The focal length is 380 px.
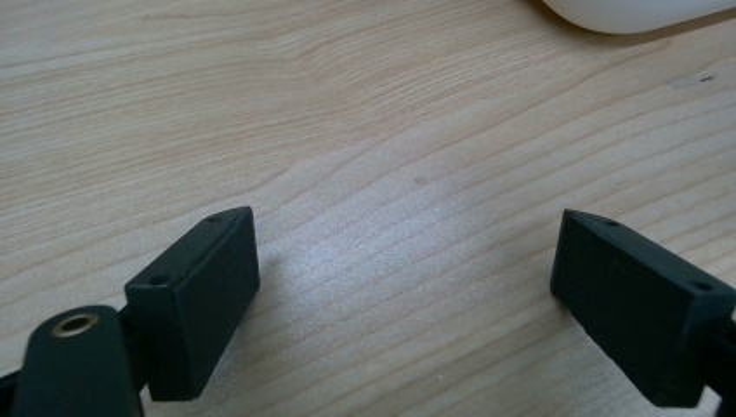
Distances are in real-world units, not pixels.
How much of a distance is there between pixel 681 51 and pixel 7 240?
24.2 centimetres

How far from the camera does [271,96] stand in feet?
0.444

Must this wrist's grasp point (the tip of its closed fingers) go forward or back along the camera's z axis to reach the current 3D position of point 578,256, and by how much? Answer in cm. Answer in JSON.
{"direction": "back", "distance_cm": 3.3}

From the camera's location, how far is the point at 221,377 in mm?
94

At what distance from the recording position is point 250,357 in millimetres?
96

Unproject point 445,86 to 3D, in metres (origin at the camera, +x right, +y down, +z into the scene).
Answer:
(0.028, -0.045, 0.138)

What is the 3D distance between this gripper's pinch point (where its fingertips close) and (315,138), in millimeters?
44

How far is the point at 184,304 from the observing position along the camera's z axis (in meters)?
0.060

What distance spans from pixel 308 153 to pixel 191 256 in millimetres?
65

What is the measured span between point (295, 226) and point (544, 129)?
90 mm

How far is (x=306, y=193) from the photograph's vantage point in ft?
0.386

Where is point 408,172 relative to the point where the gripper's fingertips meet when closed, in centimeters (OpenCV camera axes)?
(0.3, -1.9, 0.7)

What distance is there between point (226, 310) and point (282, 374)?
3.0cm

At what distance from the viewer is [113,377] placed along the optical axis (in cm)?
4.6

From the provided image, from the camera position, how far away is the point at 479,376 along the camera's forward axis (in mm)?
94

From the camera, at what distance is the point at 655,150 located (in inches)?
4.92

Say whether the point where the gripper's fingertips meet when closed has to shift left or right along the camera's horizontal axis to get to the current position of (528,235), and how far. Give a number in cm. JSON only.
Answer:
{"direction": "right", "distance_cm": 3.8}

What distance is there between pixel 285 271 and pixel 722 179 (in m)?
0.140

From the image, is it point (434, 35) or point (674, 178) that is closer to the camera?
point (674, 178)

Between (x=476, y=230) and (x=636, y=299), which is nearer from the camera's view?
(x=636, y=299)

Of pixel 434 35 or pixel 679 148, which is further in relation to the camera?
pixel 434 35

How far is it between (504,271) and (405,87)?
0.241 ft

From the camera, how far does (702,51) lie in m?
0.146

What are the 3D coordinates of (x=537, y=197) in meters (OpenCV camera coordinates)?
(0.053, -0.004, 0.117)

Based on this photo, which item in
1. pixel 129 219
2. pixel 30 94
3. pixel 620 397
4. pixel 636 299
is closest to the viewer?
pixel 636 299

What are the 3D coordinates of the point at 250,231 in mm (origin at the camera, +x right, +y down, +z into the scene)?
(-27, 5, 86)

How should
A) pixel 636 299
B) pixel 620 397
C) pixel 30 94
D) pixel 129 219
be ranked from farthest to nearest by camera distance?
pixel 30 94 > pixel 129 219 > pixel 620 397 > pixel 636 299
